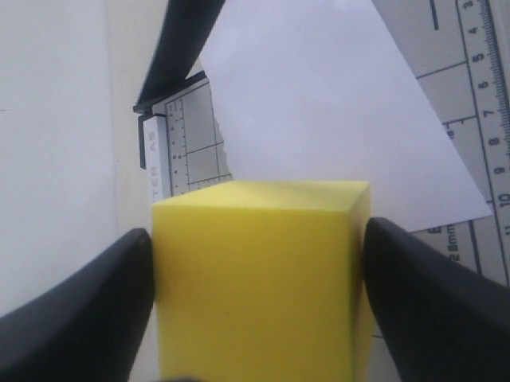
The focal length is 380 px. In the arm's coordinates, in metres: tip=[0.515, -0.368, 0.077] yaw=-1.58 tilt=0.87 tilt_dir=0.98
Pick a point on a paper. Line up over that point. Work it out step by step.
Paper: at (319, 99)
Spot straight below the gripper: (248, 263)
Error right in the image ≈ -0.016 m (as if seen from straight overhead; perspective puts the point's pixel right of the landing spot)
Error up in the image ≈ 0.070 m
Image right, in the arm's axes = (cos(yaw), sin(yaw)) = (cos(-1.58), sin(-1.58)) = (-0.009, -1.000)
Image up, in the arm's axes = (-sin(yaw), cos(yaw)) = (1.000, -0.009)
Move = error right × image right + error up × image up = -0.016 × (-0.009, -1.000) + 0.070 × (1.000, -0.009) = (0.070, 0.015) m
Goal = tip + move = (0.515, -0.368) + (0.070, 0.015) = (0.585, -0.353) m
Distance to move = √(0.070² + 0.015²) = 0.072 m
Lined up to begin with (within 0.02 m)? 0.072 ≥ 0.02, so no
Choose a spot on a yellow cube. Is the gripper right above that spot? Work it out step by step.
Yellow cube: at (263, 302)
Spot straight below the gripper: (248, 263)
Error right in the image ≈ 0.015 m
Error up in the image ≈ -0.008 m
Image right, in the arm's axes = (cos(yaw), sin(yaw)) = (cos(-1.58), sin(-1.58)) = (-0.009, -1.000)
Image up, in the arm's axes = (-sin(yaw), cos(yaw)) = (1.000, -0.009)
Move = error right × image right + error up × image up = 0.015 × (-0.009, -1.000) + (-0.008) × (1.000, -0.009) = (-0.008, -0.015) m
Goal = tip + move = (0.515, -0.368) + (-0.008, -0.015) = (0.507, -0.383) m
Distance to move = √((-0.008)² + (-0.015)²) = 0.017 m
Lined up (within 0.02 m)? 0.017 < 0.02, so yes
